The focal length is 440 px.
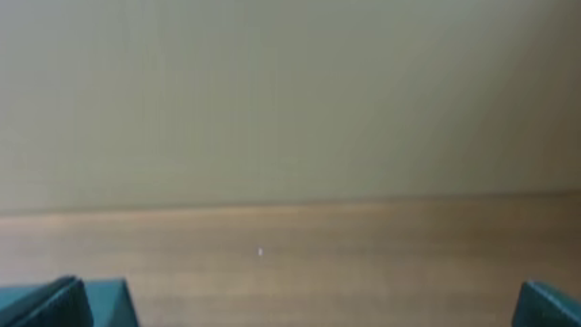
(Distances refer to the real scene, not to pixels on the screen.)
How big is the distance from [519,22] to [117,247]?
62.3cm

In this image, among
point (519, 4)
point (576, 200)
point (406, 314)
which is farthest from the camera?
point (576, 200)

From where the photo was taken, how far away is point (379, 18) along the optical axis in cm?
55.2

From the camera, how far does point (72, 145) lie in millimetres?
650

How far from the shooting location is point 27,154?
0.658m

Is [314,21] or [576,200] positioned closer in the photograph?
[314,21]

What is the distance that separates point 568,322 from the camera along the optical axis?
7.6cm

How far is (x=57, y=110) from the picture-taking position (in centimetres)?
62.3

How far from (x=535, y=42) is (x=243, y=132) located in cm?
41.8

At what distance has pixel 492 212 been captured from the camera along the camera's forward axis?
2.116 ft

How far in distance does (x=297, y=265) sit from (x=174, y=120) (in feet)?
0.872

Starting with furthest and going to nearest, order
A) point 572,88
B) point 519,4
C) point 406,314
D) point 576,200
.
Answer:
point 576,200 > point 572,88 > point 519,4 > point 406,314

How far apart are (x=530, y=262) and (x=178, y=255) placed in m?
0.459

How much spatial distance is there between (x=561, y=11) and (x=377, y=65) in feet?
0.804

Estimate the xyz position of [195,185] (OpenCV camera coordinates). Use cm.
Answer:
(-14.5, 3.3, 68.3)

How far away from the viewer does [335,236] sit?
62.0 cm

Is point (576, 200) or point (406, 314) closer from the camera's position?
point (406, 314)

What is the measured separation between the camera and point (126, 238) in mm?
643

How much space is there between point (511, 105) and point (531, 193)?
160 mm

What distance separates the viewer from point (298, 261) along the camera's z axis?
0.581 m

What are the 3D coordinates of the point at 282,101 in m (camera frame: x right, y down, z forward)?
(-0.011, -0.088, 0.612)

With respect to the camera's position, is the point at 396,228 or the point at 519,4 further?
the point at 396,228

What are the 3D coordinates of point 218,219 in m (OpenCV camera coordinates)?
(-0.107, 0.083, 0.669)
